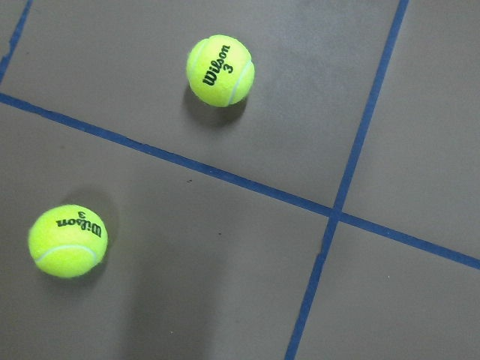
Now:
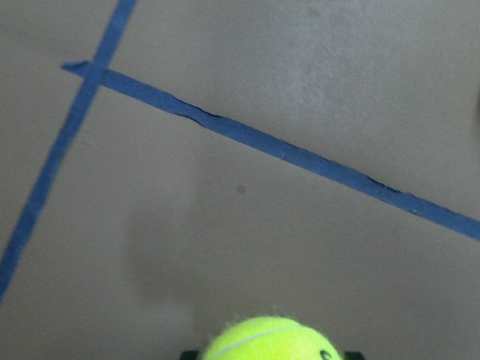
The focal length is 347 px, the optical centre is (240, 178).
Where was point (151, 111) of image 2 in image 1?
[18, 111]
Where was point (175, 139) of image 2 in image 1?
[30, 124]
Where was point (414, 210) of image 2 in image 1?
[149, 153]
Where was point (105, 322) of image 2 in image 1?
out of view
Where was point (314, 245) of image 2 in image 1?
[99, 173]
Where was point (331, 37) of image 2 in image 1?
[108, 69]
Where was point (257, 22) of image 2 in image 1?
[70, 63]
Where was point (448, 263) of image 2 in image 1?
[167, 178]
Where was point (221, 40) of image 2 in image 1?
[52, 73]
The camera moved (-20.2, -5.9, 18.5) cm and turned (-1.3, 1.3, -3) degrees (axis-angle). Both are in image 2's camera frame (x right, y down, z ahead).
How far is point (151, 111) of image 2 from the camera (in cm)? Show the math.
In image 1: (18, 111)
Lens distortion: small
With the camera's turn undone = (18, 111) rotated by (1.3, -1.3, 3) degrees = (10, 90)
Shift in x = 10 - 151 = -141 px
Pixels from centre = 10 - 240 = -230 px
Depth = (focal length × move right - pixels from centre × move ahead) / shift = (347 × (-20.2) - (-230) × 18.5) / (-141) = (-7009.4 - (-4255)) / (-141) = -2754.4 / (-141) = 19.5 cm
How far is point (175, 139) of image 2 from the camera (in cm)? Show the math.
In image 1: (30, 124)
Lens distortion: small
With the camera's turn undone = (30, 124) rotated by (1.3, -1.3, 3) degrees = (22, 104)
Shift in x = 22 - 175 = -153 px
Pixels from centre = 22 - 240 = -218 px
Depth = (focal length × move right - pixels from centre × move ahead) / shift = (347 × (-20.2) - (-218) × 18.5) / (-153) = (-7009.4 - (-4033)) / (-153) = -2976.4 / (-153) = 19.5 cm
